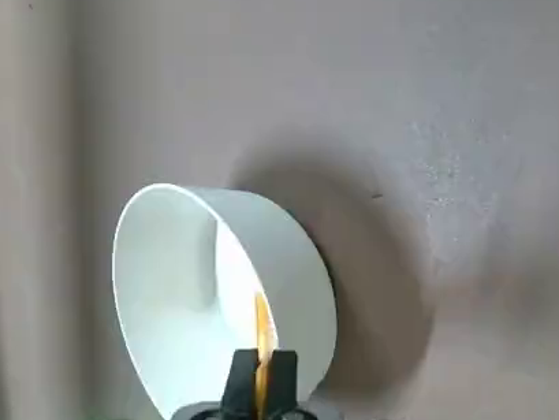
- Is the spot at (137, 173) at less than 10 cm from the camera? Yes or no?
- no
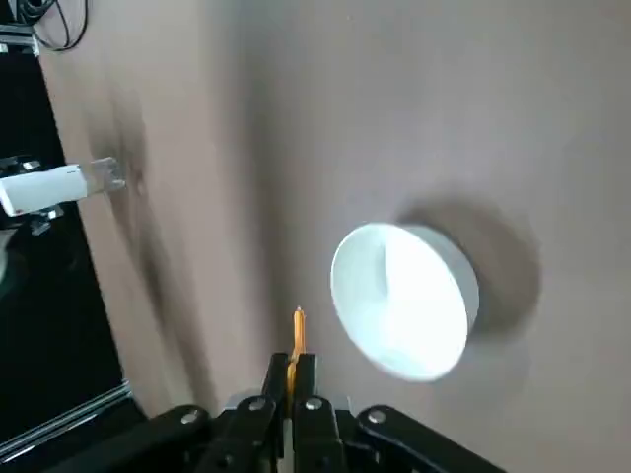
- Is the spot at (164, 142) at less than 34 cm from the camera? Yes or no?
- no
